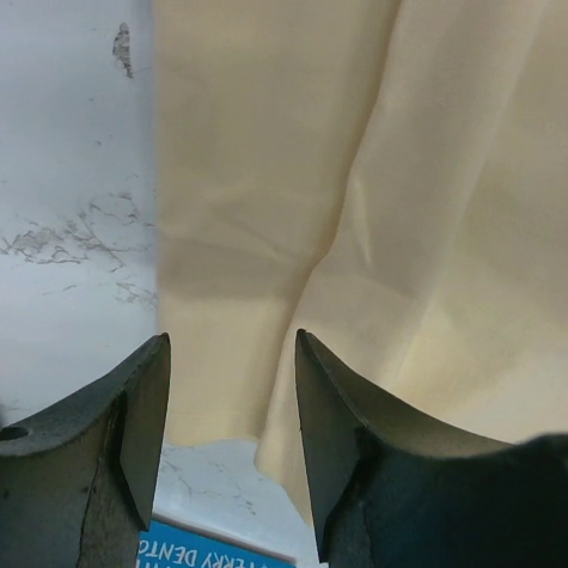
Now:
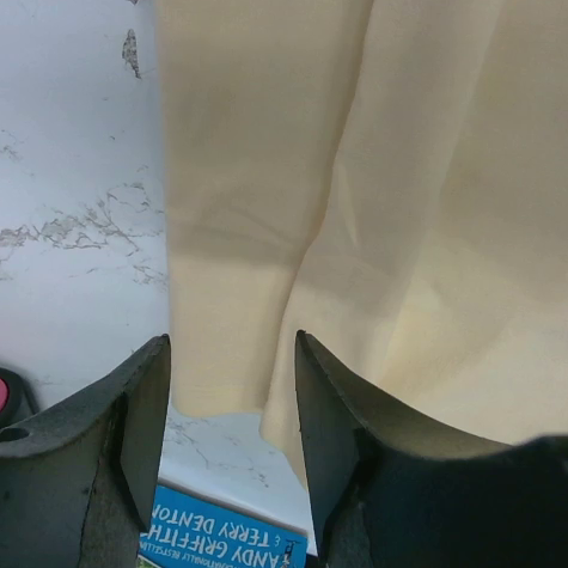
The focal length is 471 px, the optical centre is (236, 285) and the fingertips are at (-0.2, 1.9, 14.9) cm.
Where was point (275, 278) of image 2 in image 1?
[277, 297]
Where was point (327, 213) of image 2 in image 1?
[339, 229]
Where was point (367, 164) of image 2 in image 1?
[387, 177]
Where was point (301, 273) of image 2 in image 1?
[307, 293]
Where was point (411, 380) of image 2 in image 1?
[420, 403]
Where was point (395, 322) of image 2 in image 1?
[408, 346]
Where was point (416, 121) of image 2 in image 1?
[444, 133]
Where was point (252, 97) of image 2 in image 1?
[260, 101]
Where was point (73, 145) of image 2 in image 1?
[52, 150]
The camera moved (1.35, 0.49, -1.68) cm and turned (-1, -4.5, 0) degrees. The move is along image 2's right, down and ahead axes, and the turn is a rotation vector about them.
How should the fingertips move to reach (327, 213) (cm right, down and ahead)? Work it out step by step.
Match in image 1: (339, 229)
Lens distortion: small
Corrected for the turn = (339, 229) rotated by (1, 4.5, 0) degrees = (379, 219)
Disparity in x = 379 - 327 = 52 px
Pixels from centre = 379 - 236 = 143 px
Depth = (focal length * move right - pixels from centre * move ahead) / disparity = (471 * 1.35 - 143 * (-1.68)) / 52 = (635.85 - (-240.24)) / 52 = 876.09 / 52 = 16.8 cm
Right of the camera = (x - centre x) * depth / focal length = (327 - 236) * 16.8 / 471 = 3.2 cm
Down from the camera = (y - centre y) * depth / focal length = (213 - 285) * 16.8 / 471 = -2.6 cm
Offset = (right, down, depth) - fingertips = (3.2, -2.6, 16.8) - (-0.2, 1.9, 14.9) = (3.4, -4.5, 1.9) cm
Between the fingers? no
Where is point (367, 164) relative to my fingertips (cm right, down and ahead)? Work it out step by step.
Match in image 1: (387, 177)
Lens distortion: small
Corrected for the turn = (387, 177) rotated by (1, 4.5, 0) degrees = (430, 165)
Disparity in x = 430 - 367 = 63 px
Pixels from centre = 430 - 236 = 194 px
Depth = (focal length * move right - pixels from centre * move ahead) / disparity = (471 * 1.35 - 194 * (-1.68)) / 63 = (635.85 - (-325.92)) / 63 = 961.77 / 63 = 15.3 cm
Right of the camera = (x - centre x) * depth / focal length = (367 - 236) * 15.3 / 471 = 4.3 cm
Down from the camera = (y - centre y) * depth / focal length = (164 - 285) * 15.3 / 471 = -3.9 cm
Offset = (right, down, depth) - fingertips = (4.3, -3.9, 15.3) - (-0.2, 1.9, 14.9) = (4.5, -5.8, 0.4) cm
Between the fingers? no
